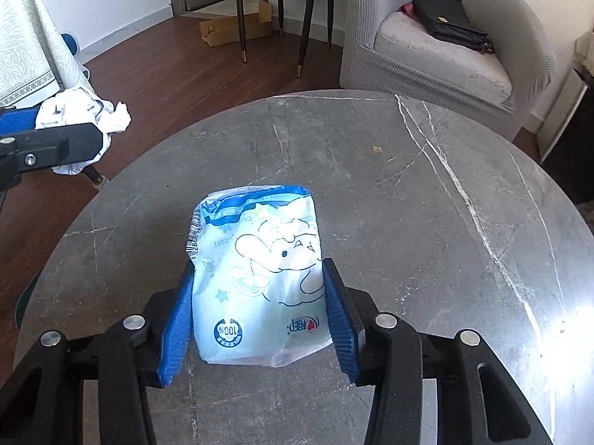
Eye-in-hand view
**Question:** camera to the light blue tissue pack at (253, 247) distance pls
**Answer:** Approximately 5 in

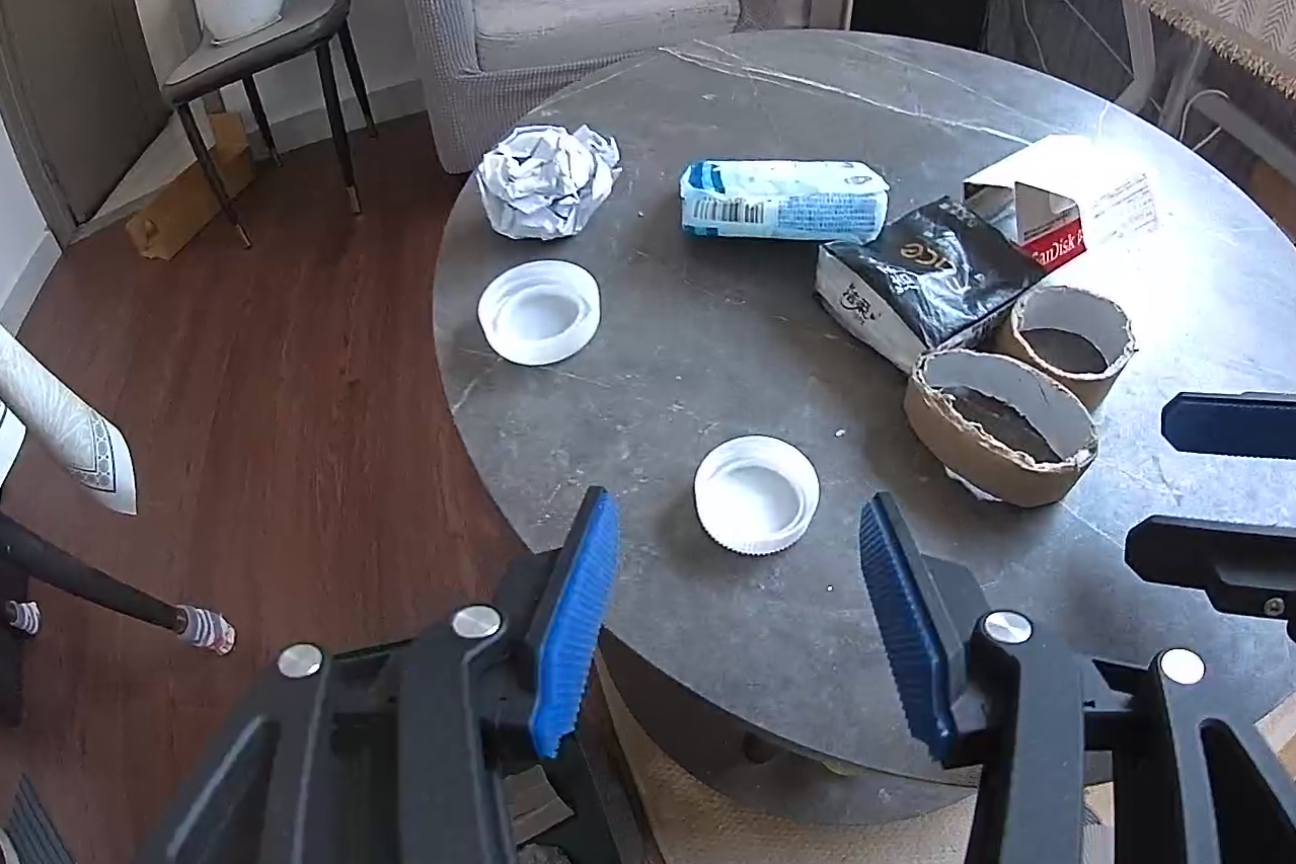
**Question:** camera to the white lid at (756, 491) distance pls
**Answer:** Approximately 6 in

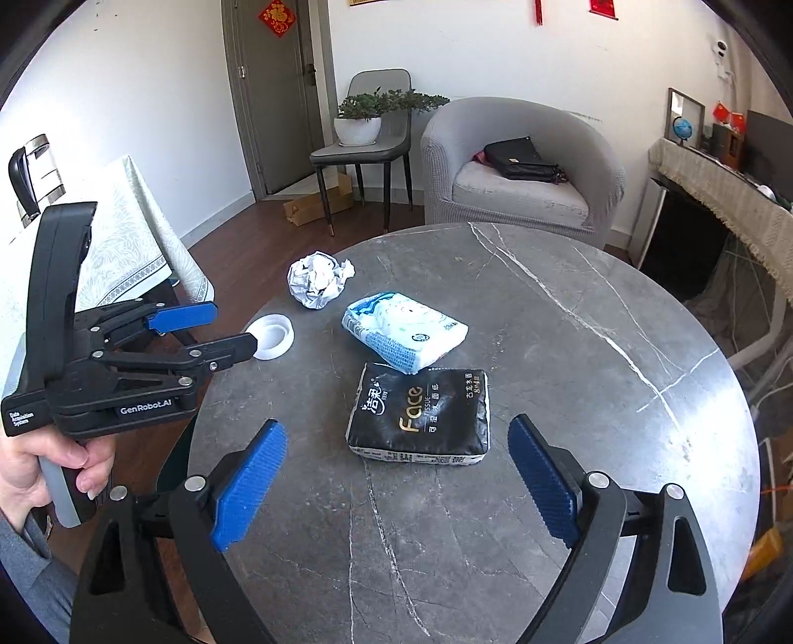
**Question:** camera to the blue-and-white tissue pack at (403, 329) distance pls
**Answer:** Approximately 7 in

